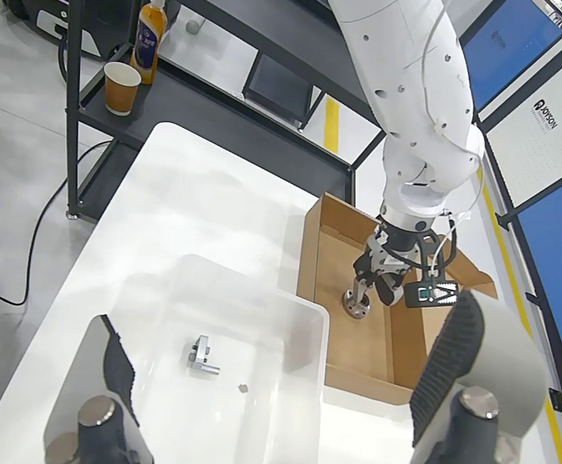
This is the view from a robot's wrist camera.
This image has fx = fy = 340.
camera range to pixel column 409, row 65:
11.8 inches
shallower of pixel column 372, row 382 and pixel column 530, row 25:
pixel column 372, row 382
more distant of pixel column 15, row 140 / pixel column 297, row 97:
pixel column 297, row 97
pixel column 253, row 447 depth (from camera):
14.4 inches
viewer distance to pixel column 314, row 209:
23.1 inches
